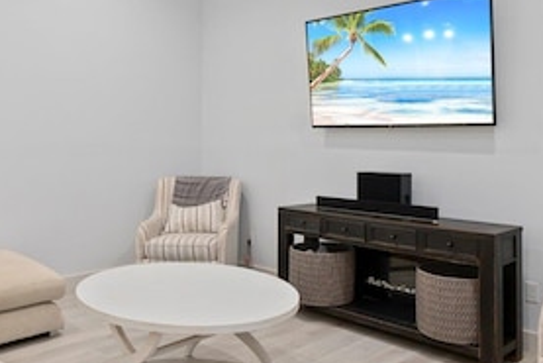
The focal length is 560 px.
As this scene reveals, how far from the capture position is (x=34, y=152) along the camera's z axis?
4392 mm

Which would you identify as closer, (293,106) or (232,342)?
(232,342)

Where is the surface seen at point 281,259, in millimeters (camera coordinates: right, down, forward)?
(71, 548, 4082)

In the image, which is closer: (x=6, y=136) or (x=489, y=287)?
(x=489, y=287)

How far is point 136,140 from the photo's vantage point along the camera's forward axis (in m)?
5.02

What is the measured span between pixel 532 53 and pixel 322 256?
1.78m

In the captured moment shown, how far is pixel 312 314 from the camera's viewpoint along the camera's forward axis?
399cm

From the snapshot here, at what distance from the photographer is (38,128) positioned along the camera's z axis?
14.4ft

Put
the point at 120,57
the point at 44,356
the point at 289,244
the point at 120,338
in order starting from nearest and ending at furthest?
the point at 120,338 < the point at 44,356 < the point at 289,244 < the point at 120,57

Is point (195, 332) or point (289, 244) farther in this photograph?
point (289, 244)

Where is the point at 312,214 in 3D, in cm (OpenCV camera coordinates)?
(28, 22, 386)

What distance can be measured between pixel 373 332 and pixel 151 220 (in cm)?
205

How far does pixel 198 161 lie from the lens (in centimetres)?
553

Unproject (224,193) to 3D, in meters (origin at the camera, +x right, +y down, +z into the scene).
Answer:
(-0.40, 0.09, 4.80)

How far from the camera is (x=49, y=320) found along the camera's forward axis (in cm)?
349

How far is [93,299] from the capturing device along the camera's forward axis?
256cm

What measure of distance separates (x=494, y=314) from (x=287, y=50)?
8.62 ft

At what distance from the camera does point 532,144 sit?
323 centimetres

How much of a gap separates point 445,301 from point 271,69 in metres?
2.48

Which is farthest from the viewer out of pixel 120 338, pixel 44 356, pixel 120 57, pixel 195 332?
pixel 120 57

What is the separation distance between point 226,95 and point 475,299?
9.83 ft

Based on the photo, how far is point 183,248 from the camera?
4.34 m

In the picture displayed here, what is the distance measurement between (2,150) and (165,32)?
1797 mm
